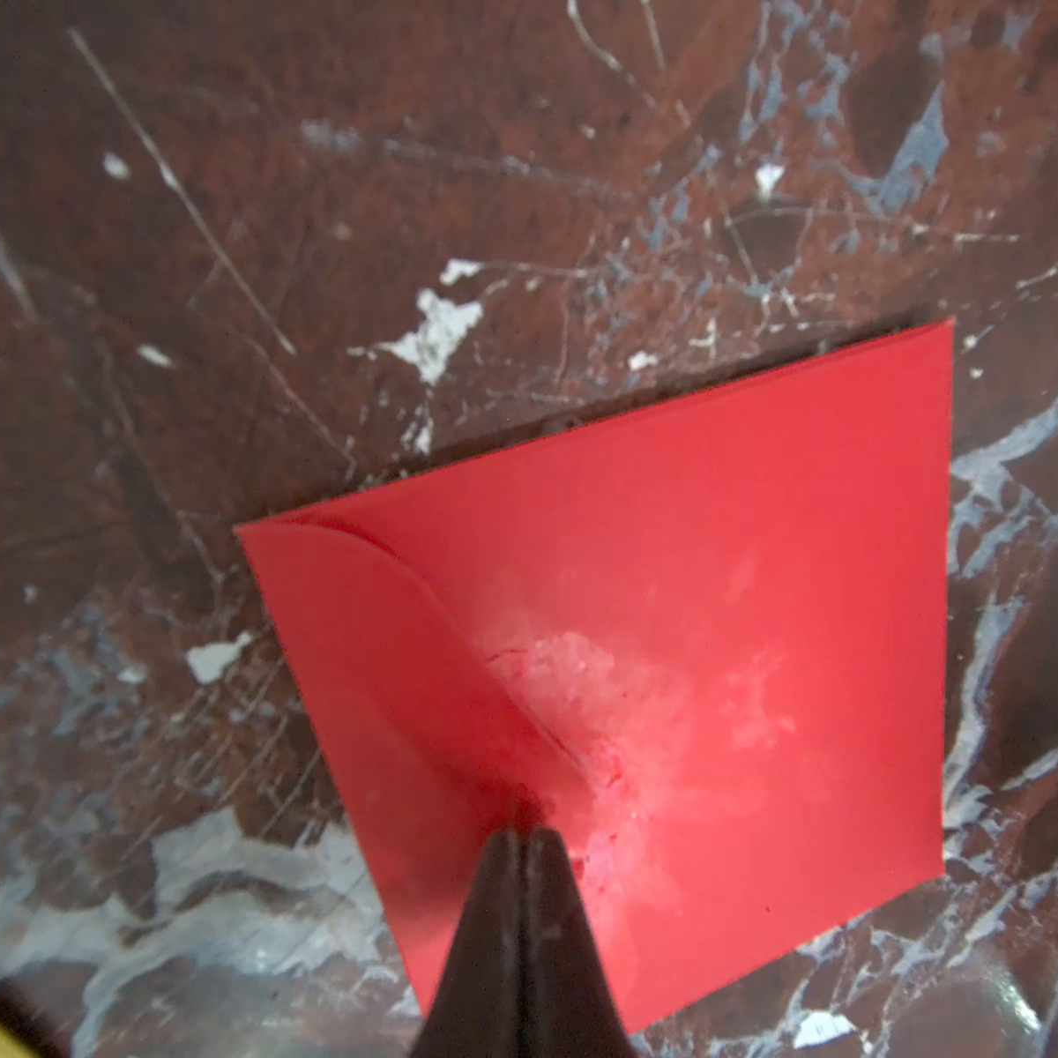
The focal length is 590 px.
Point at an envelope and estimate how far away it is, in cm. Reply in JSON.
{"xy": [613, 633], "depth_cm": 9.2}
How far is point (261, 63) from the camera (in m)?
0.07
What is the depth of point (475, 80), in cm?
7.2
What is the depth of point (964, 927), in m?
0.14
